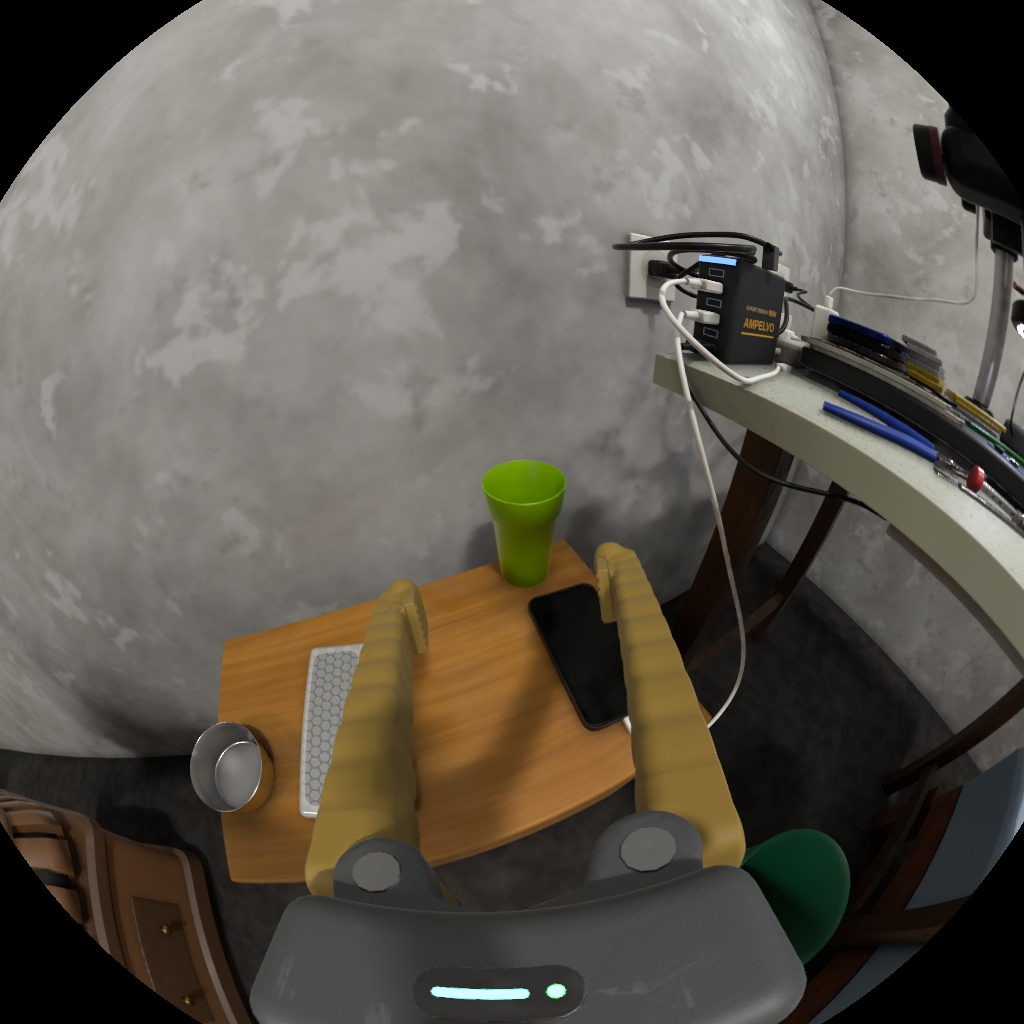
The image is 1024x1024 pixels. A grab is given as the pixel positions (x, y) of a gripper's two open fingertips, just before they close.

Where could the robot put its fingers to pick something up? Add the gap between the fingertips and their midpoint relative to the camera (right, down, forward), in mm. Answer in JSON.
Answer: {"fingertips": [[255, 825], [279, 749]], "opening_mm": 78, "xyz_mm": [-204, 229, 187]}

